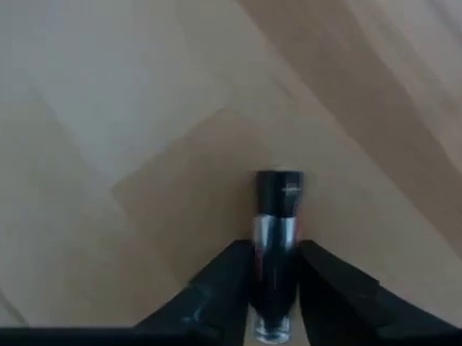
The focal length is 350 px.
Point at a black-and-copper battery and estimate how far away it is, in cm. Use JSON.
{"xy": [277, 182], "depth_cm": 9.0}
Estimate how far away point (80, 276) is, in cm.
10.5
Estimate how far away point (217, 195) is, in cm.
10.3
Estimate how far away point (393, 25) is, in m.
0.100
